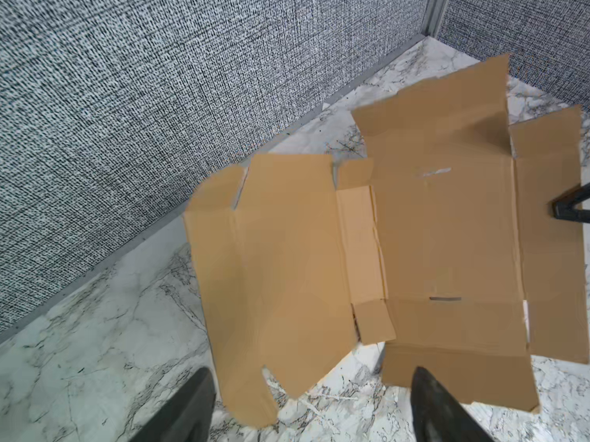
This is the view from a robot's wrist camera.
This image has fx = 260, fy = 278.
Q1. Give the along-axis distance from the fingertip plane to the tan corrugated-cardboard paper box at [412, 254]. (in cm)
A1. 19.4 centimetres.

Q2. Which way is the tan corrugated-cardboard paper box from the fingertips, left or right, and how far, in cm?
A2. 12.0 centimetres right.

